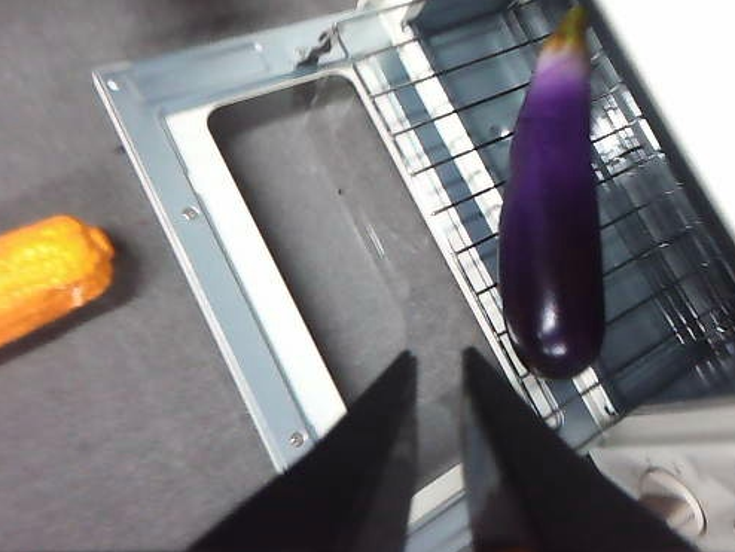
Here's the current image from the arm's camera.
What is the depth value of the corn cob @ (23, 284)? [mm] Tell me briefly.

The depth is 295 mm.

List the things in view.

Eggplant, corn cob, open toaster oven, wire rack, knob, gripper fingers, grey surface

Give your best guess for how wide the eggplant @ (549, 220) is. [mm] Tell me briefly.

45 mm

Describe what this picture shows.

A purple eggplant lies on the wire rack of a small oven with its glass door open, while an orange-yellow corn cob rests on the grey surface to the left and dark gripper fingers reach in from the bottom.

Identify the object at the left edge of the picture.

It is an orange-yellow corn cob.

